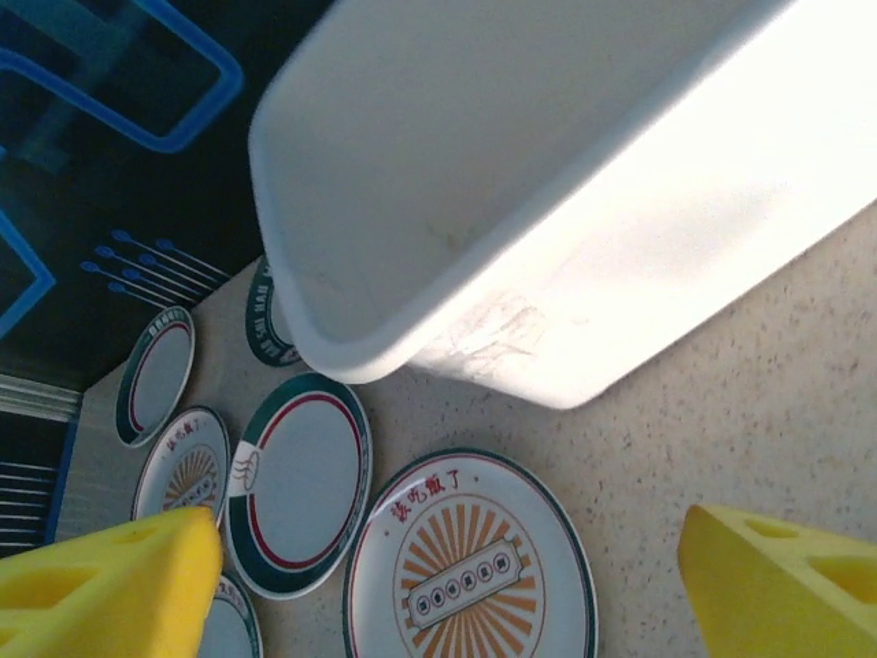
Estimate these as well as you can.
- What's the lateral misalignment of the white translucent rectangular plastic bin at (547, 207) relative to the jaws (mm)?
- 30mm right
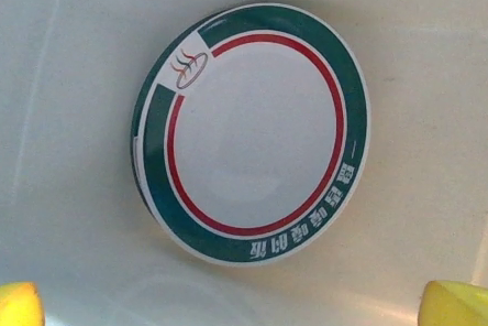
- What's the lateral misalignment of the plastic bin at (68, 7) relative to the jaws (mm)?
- 109mm left
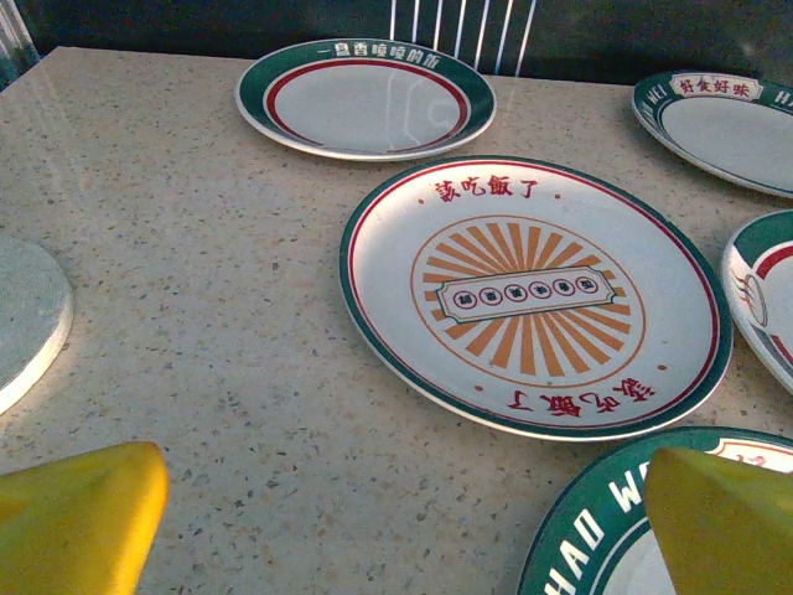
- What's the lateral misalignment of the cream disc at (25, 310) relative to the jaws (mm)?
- 160mm left
